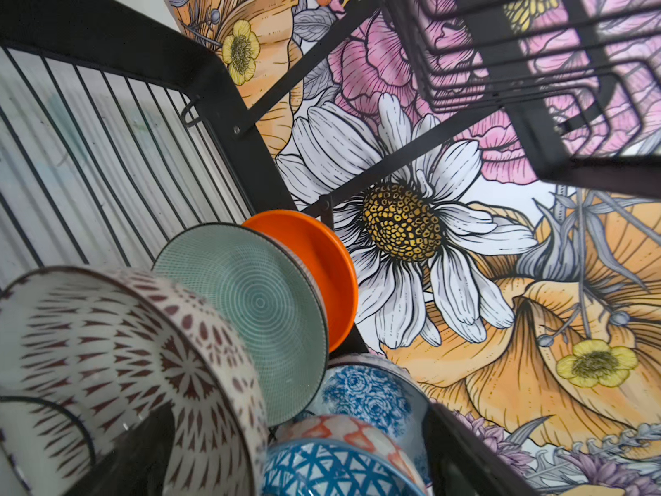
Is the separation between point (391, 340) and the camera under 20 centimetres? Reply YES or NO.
NO

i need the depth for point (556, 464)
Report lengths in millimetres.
Approximately 377 millimetres.

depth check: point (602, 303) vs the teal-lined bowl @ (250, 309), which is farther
Point (602, 303), it's more distant.

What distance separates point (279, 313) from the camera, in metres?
I'd estimate 0.168 metres.

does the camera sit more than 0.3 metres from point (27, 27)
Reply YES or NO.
NO

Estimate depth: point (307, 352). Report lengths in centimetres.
14.8 centimetres, roughly.

